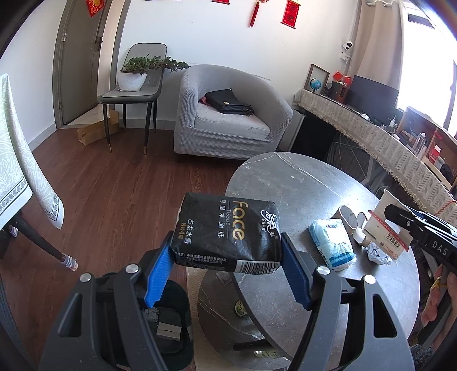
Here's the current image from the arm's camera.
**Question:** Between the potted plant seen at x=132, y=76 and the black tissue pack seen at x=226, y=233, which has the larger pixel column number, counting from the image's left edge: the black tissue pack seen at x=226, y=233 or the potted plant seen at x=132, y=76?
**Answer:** the black tissue pack

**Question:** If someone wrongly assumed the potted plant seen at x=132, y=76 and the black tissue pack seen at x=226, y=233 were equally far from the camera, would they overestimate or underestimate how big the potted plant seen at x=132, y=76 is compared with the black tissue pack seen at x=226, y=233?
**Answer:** underestimate

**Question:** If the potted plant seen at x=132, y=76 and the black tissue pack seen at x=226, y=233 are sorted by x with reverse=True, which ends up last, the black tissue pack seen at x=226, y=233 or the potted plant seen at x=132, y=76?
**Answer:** the potted plant

